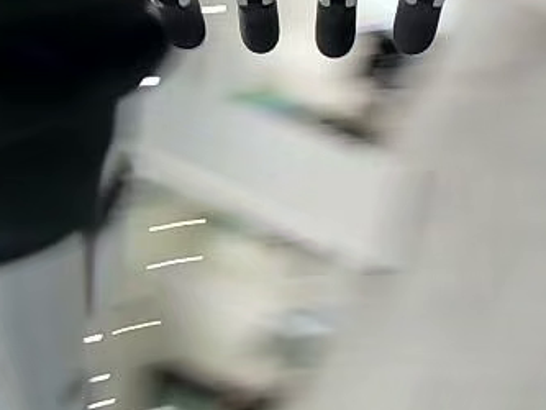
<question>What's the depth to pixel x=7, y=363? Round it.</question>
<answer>12 centimeters</answer>
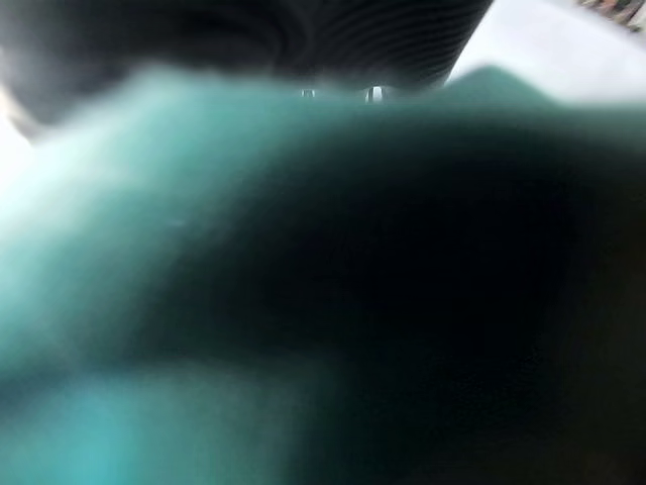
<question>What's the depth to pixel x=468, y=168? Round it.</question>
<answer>8 centimeters</answer>
